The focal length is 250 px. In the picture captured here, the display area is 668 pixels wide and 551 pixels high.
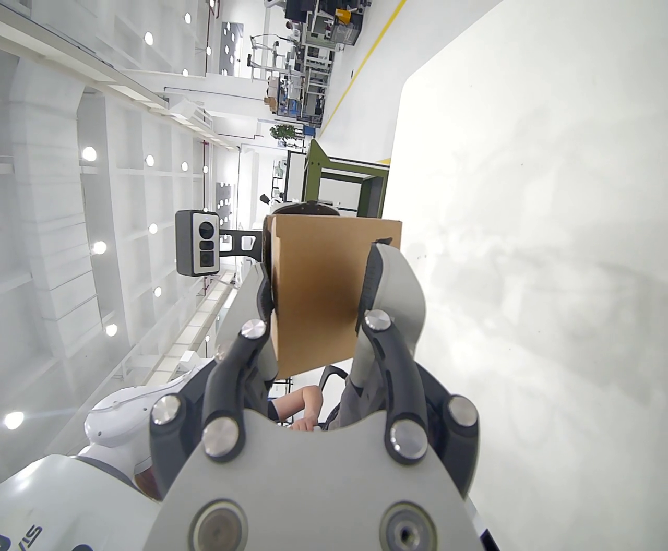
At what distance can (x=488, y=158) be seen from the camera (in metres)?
0.293

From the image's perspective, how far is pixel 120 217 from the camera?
12.565 ft

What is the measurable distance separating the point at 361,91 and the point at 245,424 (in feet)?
8.282

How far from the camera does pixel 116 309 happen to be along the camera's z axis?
12.855 feet

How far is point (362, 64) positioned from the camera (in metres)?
2.051

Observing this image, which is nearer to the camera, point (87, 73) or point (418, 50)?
point (418, 50)

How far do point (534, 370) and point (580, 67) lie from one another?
277mm

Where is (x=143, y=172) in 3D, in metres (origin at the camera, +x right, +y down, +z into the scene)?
(-3.221, -1.529, 4.124)

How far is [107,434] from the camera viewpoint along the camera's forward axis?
366mm

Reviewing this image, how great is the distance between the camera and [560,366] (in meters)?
0.202

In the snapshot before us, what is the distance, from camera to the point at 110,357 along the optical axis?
3.785 meters

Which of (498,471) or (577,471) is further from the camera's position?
(498,471)

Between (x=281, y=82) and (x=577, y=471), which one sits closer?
(x=577, y=471)

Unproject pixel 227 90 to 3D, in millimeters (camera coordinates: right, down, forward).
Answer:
(-1563, -2598, 3653)

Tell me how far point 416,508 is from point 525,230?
282 millimetres

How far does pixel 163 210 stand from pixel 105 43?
2671mm

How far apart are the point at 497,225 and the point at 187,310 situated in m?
6.374

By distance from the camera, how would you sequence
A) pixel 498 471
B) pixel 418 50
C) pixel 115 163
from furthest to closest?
pixel 115 163 > pixel 418 50 > pixel 498 471

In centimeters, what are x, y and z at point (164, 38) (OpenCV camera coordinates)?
(-267.7, -358.0, 367.5)

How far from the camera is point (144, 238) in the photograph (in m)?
4.338

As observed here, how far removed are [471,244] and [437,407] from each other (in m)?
0.297

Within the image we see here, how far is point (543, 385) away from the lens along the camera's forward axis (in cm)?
21.6

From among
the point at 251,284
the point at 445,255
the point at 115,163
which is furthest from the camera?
the point at 115,163
